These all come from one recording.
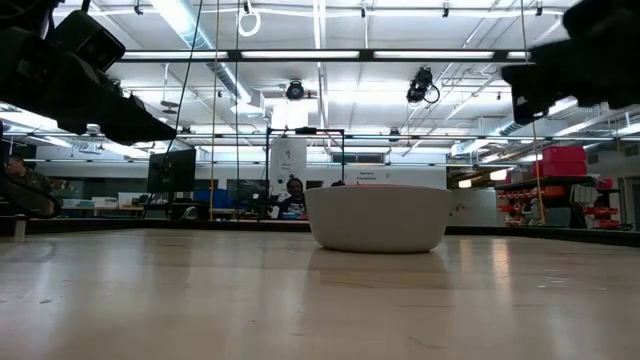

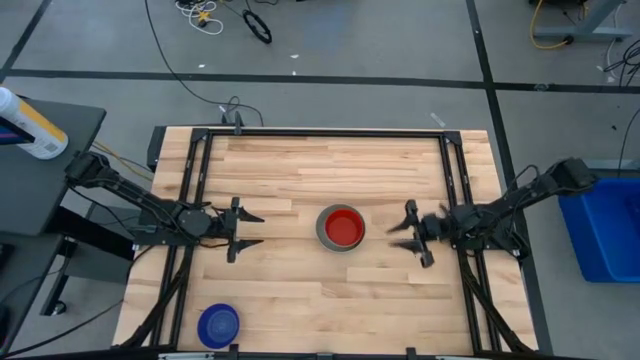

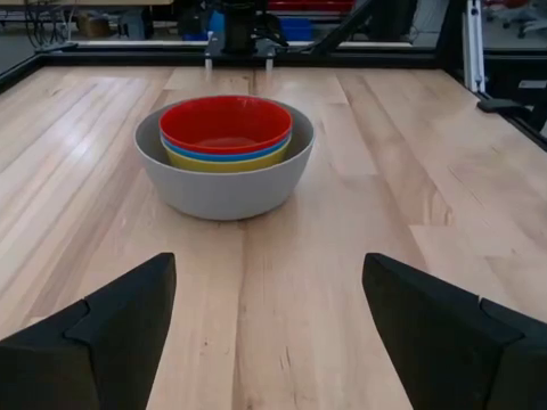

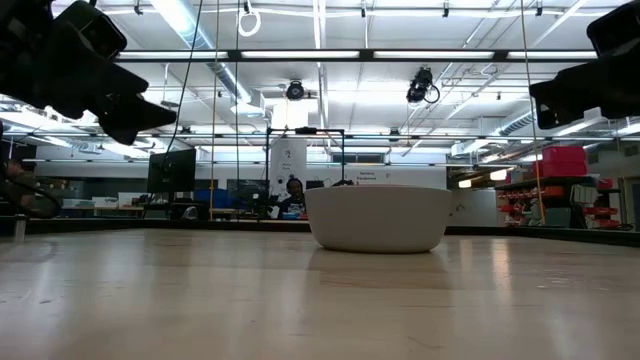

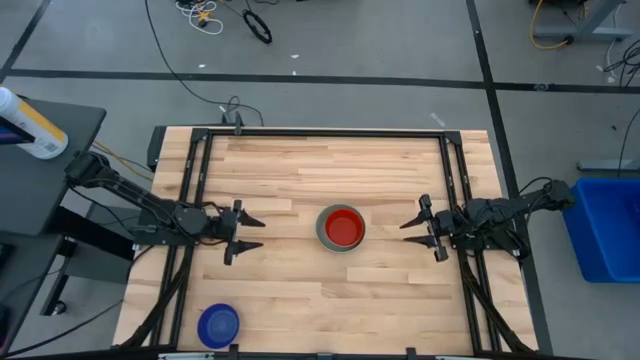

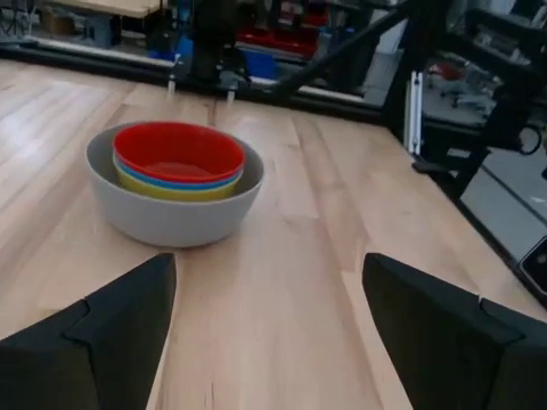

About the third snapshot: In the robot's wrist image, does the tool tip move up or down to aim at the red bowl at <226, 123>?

Up.

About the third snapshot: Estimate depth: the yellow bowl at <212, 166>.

About 11.0 inches.

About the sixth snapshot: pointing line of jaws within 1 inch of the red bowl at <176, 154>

Nope.

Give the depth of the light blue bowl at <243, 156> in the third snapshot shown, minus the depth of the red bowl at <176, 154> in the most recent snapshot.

-3.3 inches.

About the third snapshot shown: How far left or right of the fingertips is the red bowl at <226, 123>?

0.9 inches to the left.

